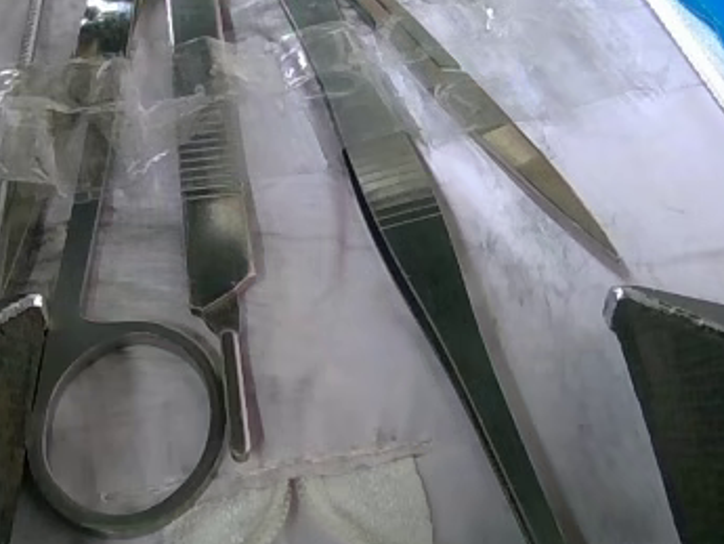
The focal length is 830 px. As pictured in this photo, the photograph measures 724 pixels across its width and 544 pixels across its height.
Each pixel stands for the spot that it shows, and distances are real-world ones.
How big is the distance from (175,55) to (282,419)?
6.7 centimetres

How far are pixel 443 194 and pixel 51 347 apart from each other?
5.8cm

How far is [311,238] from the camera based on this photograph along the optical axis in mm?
114

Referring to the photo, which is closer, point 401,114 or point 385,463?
point 385,463

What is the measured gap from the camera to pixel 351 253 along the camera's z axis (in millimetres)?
114

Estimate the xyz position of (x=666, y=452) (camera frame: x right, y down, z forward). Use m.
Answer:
(0.032, 0.019, 0.094)

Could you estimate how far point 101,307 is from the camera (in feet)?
0.349

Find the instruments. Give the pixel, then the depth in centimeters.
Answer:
(187,127), 12.4 centimeters

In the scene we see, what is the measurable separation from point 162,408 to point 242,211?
0.100 ft

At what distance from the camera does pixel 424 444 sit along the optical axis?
98 millimetres

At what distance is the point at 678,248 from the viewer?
0.117m

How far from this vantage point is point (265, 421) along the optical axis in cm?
9.8

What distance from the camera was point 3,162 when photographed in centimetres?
11.8

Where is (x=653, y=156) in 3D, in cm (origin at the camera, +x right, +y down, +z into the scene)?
(4.2, -1.7, 12.7)

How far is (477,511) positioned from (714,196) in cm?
5.9

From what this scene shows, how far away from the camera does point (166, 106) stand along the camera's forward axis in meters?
0.127

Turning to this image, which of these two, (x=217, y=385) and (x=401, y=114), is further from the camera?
(x=401, y=114)
